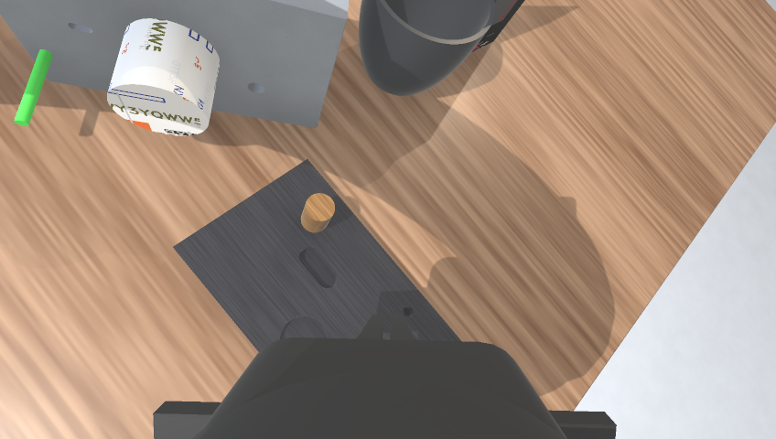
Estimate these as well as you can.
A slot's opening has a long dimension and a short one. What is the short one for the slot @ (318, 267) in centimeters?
around 1.2 cm
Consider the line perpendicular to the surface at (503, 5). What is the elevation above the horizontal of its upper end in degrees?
around 0 deg
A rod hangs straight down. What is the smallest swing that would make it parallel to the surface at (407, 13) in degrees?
around 17 deg
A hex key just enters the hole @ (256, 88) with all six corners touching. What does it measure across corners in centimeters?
around 0.9 cm
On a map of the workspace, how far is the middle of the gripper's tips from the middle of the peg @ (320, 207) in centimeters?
around 7.2 cm
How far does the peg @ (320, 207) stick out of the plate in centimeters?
around 2.3 cm
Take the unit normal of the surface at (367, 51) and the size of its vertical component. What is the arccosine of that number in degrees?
around 77 deg
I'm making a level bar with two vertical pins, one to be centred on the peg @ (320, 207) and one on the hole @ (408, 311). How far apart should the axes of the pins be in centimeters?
around 7.9 cm
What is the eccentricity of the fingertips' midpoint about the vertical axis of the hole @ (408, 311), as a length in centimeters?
around 4.0 cm
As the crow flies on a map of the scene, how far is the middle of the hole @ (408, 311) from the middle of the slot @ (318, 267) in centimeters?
around 6.0 cm
